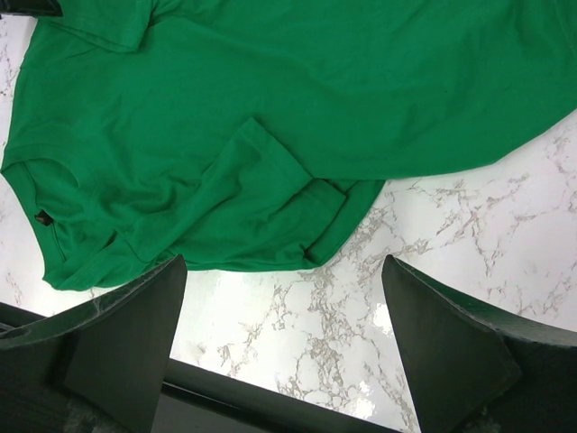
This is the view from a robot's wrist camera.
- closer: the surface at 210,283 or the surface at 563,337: The surface at 563,337
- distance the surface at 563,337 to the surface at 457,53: 32 cm
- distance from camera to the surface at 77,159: 38 cm
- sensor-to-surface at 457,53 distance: 32 cm
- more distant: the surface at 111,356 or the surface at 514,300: The surface at 514,300
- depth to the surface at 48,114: 40 cm
